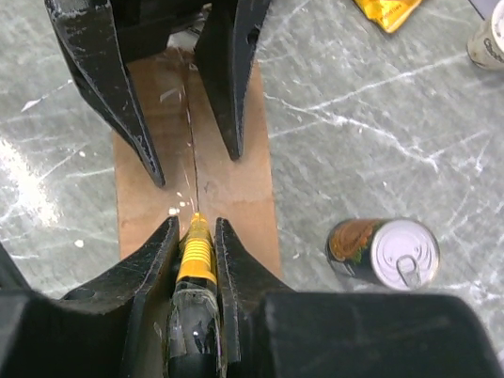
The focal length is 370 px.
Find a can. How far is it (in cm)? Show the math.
Position in the image: (392, 253)
Edge pixels: (327, 254), (439, 254)
Apparent size = 439 − 327 = 112 px
Actual size ≈ 11.9 cm
Distance = focal length × actual size ÷ apparent size = 370 × 11.9 ÷ 112 = 39.3 cm
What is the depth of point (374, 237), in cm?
36.3
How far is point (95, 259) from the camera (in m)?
0.43
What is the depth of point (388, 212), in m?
0.48
